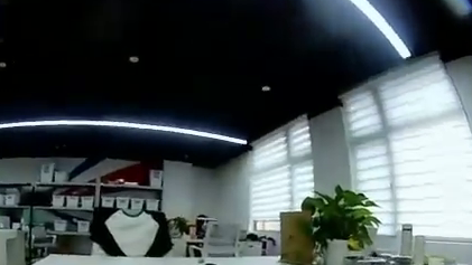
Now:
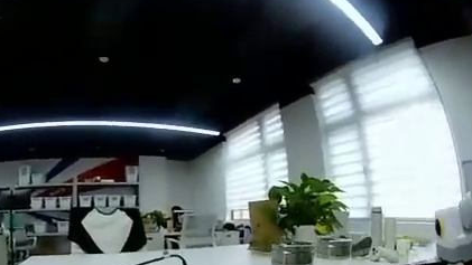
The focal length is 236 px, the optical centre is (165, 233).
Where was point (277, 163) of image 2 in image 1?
[302, 176]
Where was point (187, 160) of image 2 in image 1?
[212, 168]
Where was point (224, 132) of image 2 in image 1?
[251, 141]
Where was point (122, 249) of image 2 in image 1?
[147, 254]
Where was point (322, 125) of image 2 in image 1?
[349, 139]
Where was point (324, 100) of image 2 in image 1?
[352, 112]
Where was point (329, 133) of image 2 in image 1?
[356, 147]
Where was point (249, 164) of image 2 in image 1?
[274, 175]
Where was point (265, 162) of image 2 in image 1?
[290, 174]
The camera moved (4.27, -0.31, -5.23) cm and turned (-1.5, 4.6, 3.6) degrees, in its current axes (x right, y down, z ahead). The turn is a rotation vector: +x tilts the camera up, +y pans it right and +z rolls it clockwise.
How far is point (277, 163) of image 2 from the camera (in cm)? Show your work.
Same point in image 1: (302, 176)
Lens distortion: too large to triangulate
Depth by eye ≈ 300.7 cm
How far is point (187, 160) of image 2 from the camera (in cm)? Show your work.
Same point in image 1: (212, 168)
Lens distortion: small
Corrected for the turn = (212, 168) rotated by (1.5, -4.6, -3.6) degrees = (189, 160)
Shift in x = 189 - 187 = 2 px, too small to triangulate
Depth by eye ≈ 553.7 cm
